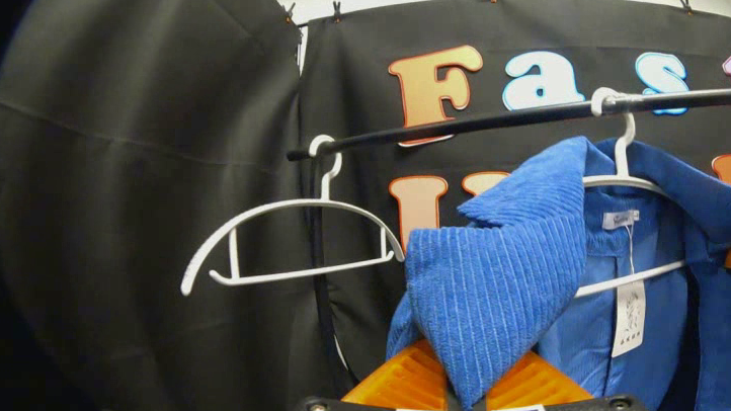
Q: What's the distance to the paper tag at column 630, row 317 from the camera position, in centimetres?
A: 20.9 cm
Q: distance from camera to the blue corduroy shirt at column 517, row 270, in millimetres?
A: 117 mm
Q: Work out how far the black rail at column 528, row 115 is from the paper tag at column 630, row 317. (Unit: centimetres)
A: 24.5 cm
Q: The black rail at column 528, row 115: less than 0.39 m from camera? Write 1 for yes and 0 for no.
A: 1
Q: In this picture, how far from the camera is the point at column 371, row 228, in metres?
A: 0.940 m
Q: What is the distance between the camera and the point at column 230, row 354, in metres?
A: 0.589 m
